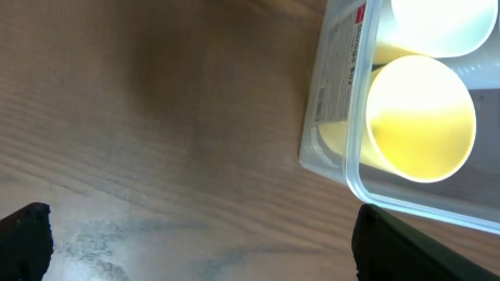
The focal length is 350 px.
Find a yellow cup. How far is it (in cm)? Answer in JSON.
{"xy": [418, 140], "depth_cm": 24.3}
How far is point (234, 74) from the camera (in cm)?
29.3
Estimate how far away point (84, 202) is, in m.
0.266
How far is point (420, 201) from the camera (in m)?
0.303
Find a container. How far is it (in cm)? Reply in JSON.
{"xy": [485, 200], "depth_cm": 31.1}
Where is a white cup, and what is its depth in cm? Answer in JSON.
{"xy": [439, 7], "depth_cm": 22.7}
